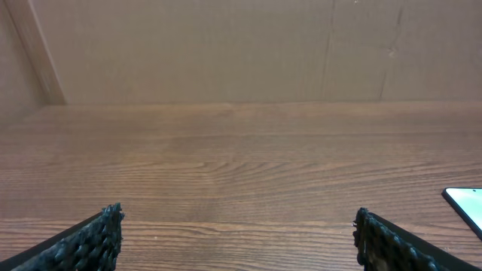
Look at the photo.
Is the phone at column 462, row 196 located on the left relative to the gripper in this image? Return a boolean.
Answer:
False
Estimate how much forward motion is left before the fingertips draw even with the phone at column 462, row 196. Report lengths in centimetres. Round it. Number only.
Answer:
17
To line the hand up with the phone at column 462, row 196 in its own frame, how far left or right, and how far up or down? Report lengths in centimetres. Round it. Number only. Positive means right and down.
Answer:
[28, 13]
